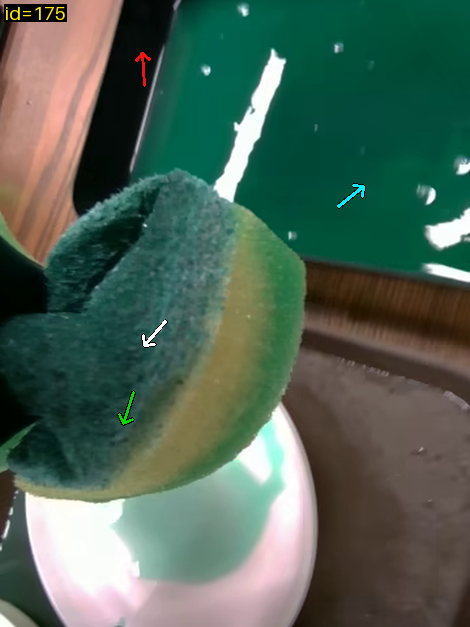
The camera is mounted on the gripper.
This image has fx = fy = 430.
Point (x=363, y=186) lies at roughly 8.7 inches from the camera.
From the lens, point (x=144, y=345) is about 2.4 inches away.
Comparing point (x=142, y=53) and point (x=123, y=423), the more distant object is point (x=142, y=53).
